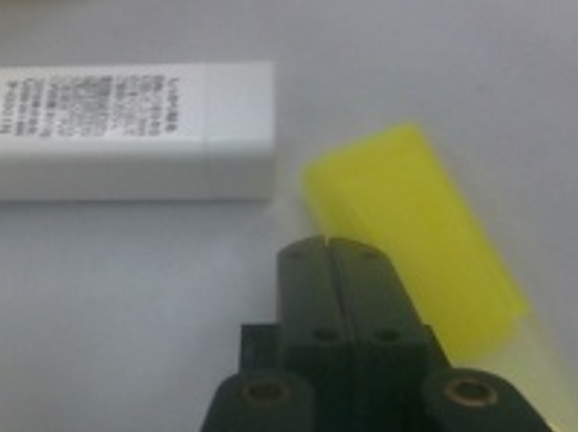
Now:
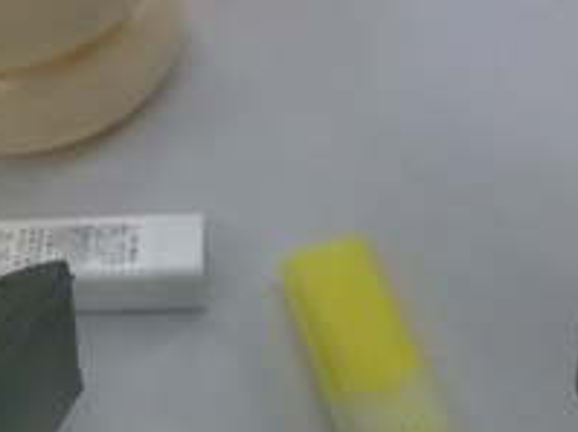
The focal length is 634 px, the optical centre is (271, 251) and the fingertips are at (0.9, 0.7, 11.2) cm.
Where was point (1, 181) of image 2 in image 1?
out of view
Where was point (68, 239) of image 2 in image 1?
[77, 96]
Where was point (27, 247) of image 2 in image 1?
[18, 108]
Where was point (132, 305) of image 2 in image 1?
[168, 194]
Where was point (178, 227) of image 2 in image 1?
[238, 82]
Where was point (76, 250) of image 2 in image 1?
[90, 113]
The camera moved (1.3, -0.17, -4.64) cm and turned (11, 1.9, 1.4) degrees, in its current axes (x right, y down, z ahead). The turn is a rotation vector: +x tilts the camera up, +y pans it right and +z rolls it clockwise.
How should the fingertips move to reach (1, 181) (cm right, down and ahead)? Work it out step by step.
Match in image 1: out of view, so can't triangulate
Estimated depth ≈ 19.0 cm
Right of the camera = (x − centre x) × depth ÷ focal length = (1 − 271) × 19.0 ÷ 634 = -8.1 cm
Down from the camera = (y − centre y) × depth ÷ focal length = (181 − 251) × 19.0 ÷ 634 = -2.1 cm
From the fingertips = (right, down, depth) − fingertips = (-8.1, -2.1, 19.0) − (0.9, 0.7, 11.2) = (-9.0, -2.8, 7.8) cm
Between the fingers? no
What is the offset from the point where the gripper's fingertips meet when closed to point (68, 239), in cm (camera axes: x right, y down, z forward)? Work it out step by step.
Match in image 1: (77, 96)
Lens distortion: small
Without the rotation = (77, 96) rotated by (-11, -1.9, -1.4) degrees = (57, 225)
Shift in y = 225 − 239 = -14 px
Pixels from centre = 225 − 251 = -26 px
Depth = (focal length × move down − pixels from centre × move ahead) ÷ shift = (634 × (-0.17) − (-26) × (-4.64)) ÷ (-14) = (-107.78 − 120.64) ÷ (-14) = -228.42 ÷ (-14) = 16.3 cm
Right of the camera = (x − centre x) × depth ÷ focal length = (68 − 271) × 16.3 ÷ 634 = -5.2 cm
Down from the camera = (y − centre y) × depth ÷ focal length = (239 − 251) × 16.3 ÷ 634 = -0.3 cm
From the fingertips = (right, down, depth) − fingertips = (-5.2, -0.3, 16.3) − (0.9, 0.7, 11.2) = (-6.1, -1.0, 5.1) cm
Between the fingers? no
